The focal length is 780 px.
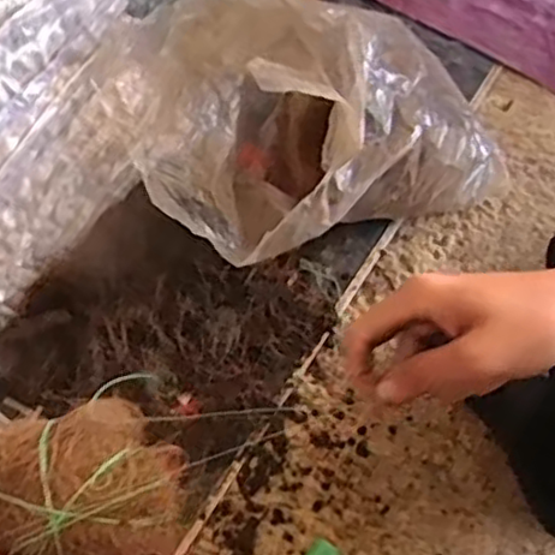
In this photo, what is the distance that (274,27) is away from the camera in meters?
0.698

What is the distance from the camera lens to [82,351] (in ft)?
2.436

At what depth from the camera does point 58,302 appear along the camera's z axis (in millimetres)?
760

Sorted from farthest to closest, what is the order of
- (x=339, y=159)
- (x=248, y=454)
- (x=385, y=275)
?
(x=385, y=275)
(x=248, y=454)
(x=339, y=159)

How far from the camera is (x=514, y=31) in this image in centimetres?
95.7

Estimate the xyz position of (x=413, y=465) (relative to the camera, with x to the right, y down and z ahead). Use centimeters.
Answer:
(13.1, 18.1, 74.3)

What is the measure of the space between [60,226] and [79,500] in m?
0.453

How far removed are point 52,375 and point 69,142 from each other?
22.1 centimetres

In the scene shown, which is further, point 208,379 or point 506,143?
point 506,143

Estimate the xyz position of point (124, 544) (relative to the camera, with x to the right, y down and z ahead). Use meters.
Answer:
(-0.074, 0.130, 0.379)

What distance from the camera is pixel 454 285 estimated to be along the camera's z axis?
0.354 metres

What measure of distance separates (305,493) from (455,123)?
0.404m

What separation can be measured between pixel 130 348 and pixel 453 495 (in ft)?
1.116

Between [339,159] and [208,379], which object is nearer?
[339,159]

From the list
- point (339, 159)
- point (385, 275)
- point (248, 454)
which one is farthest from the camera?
point (385, 275)

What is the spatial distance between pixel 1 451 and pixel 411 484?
45.2 centimetres

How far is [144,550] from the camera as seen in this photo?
38.2cm

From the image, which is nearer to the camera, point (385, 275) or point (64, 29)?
point (64, 29)

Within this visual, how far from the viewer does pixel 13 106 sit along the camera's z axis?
687 mm

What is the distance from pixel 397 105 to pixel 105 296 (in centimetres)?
33.8

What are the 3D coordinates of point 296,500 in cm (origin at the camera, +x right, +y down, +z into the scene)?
(1.8, 21.1, 73.5)

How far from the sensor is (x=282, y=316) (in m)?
0.793

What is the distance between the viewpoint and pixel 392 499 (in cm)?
73.5
